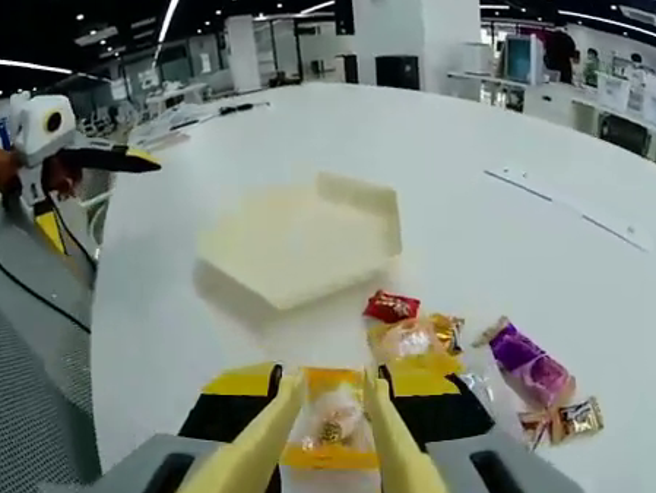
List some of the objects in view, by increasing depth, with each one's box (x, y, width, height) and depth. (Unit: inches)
purple candy packet: [479, 317, 95, 93]; 5.7 in
red candy wrapper: [364, 290, 57, 33]; 8.9 in
cream hexagonal tray: [199, 173, 203, 137]; 12.7 in
white pillar: [225, 15, 37, 77]; 211.5 in

